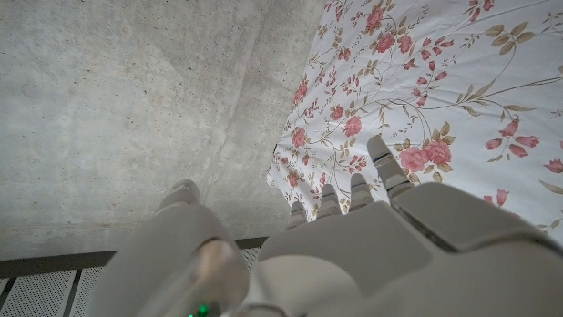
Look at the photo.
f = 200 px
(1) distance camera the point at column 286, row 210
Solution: 57.1 inches
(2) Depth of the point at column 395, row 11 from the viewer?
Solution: 22.6 inches
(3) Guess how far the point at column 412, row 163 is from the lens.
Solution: 17.9 inches
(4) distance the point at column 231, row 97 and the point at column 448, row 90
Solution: 30.2 inches
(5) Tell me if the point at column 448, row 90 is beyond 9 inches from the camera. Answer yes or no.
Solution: yes
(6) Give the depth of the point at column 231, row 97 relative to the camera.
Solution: 36.3 inches
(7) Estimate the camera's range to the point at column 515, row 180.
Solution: 12.7 inches
